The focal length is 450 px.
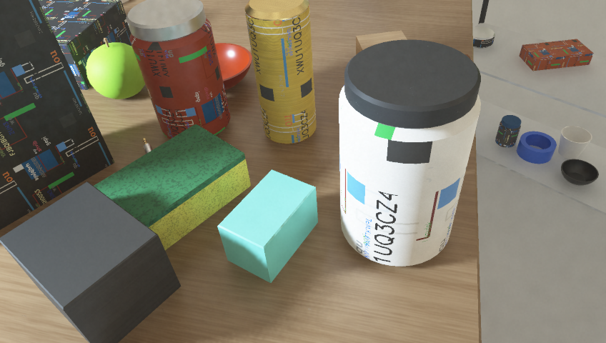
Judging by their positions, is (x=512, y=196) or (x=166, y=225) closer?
(x=166, y=225)

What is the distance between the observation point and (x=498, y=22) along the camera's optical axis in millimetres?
2183

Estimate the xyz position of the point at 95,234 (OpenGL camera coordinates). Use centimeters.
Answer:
(-13.5, -4.1, -29.4)

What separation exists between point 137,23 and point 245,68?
149mm

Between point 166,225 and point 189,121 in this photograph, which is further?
point 189,121

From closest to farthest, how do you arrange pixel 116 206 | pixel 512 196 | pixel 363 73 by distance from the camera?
1. pixel 363 73
2. pixel 116 206
3. pixel 512 196

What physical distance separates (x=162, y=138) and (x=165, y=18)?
132 millimetres

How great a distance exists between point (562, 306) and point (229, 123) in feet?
3.32

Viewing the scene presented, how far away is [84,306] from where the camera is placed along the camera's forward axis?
26.7cm

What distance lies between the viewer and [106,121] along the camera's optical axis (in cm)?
49.3

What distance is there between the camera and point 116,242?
0.946 ft

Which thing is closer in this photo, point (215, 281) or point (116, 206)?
point (116, 206)

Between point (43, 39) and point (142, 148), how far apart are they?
0.14 metres

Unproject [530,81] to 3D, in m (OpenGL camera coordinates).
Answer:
(0.643, 0.255, -1.279)

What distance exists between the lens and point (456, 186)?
0.29m

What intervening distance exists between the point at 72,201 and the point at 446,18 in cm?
52.0

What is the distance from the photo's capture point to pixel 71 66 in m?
0.52

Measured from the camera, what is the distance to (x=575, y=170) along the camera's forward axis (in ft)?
4.61

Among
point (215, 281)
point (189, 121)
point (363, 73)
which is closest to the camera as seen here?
point (363, 73)

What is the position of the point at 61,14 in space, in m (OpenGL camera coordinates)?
(-0.303, 0.196, -0.566)

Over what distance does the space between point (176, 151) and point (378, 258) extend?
0.19 meters

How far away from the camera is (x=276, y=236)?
0.31 meters

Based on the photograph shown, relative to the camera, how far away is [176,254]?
35.5 centimetres
